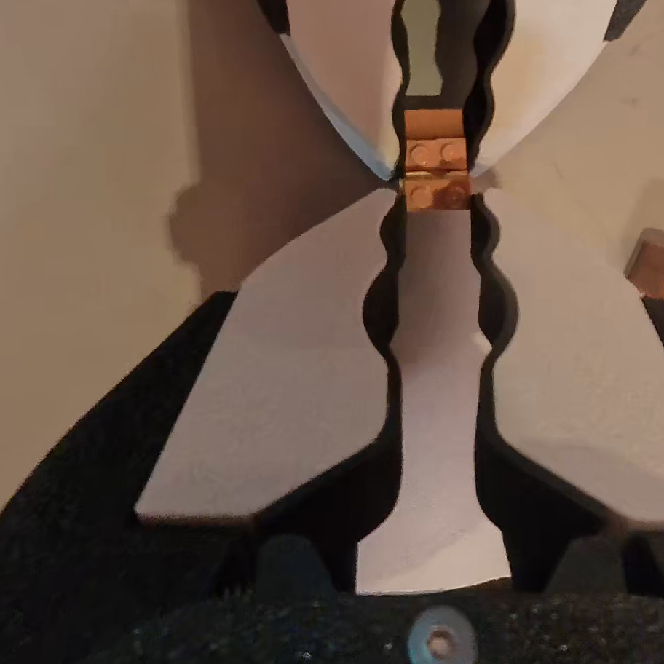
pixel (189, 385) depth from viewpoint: 3.3 in
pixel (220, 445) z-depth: 3.0 in
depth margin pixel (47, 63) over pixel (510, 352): 3.6 in
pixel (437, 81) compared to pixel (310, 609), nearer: pixel (310, 609)
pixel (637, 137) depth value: 6.7 in
